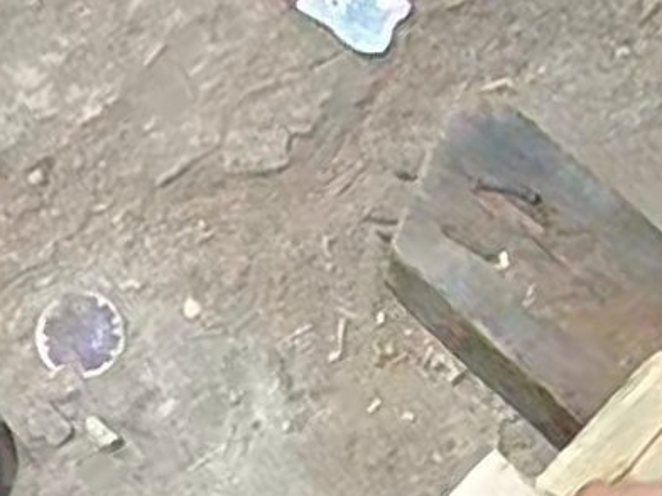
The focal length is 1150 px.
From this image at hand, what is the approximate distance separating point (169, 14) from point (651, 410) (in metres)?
0.40

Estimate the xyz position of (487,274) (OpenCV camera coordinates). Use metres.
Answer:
(0.086, 0.015, 0.643)

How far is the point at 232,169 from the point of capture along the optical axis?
73.8cm

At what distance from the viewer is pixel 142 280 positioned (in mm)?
722

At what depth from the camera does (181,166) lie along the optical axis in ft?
2.42

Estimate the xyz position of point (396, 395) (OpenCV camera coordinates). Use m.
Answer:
(0.039, 0.089, 0.692)

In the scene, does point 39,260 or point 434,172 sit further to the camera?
point 39,260

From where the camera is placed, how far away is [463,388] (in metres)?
0.69

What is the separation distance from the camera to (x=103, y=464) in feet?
2.24

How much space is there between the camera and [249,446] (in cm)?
68.8

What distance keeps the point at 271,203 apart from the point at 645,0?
0.29 m

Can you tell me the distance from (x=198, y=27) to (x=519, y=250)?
10.42 inches

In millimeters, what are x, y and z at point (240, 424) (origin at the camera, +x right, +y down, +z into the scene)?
(-55, 107, 694)

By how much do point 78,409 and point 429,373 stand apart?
21.4 cm

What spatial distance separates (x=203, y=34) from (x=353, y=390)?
252 millimetres

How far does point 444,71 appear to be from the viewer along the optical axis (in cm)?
76.7

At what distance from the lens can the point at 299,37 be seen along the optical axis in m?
0.76

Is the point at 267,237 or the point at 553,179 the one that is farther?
the point at 267,237

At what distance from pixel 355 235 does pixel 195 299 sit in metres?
0.11

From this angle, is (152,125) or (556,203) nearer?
(556,203)

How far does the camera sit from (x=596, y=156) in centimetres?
75.1
